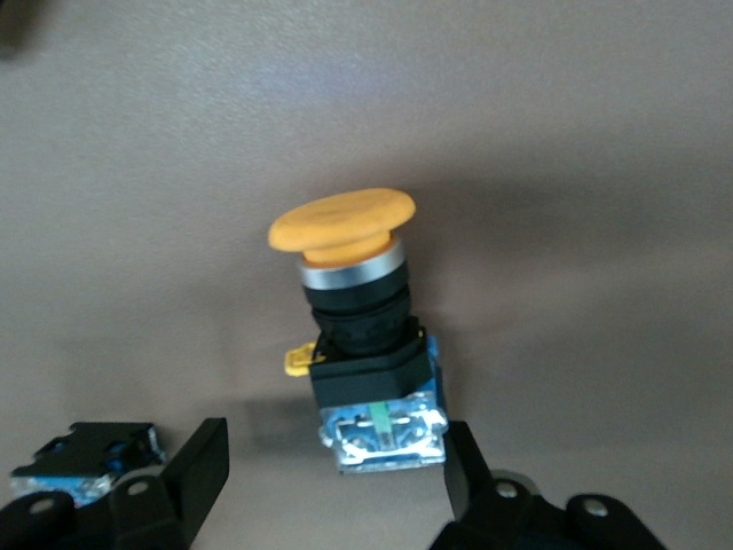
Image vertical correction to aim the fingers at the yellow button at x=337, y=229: up
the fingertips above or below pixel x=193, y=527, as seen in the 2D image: above
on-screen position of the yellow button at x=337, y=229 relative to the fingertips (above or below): above
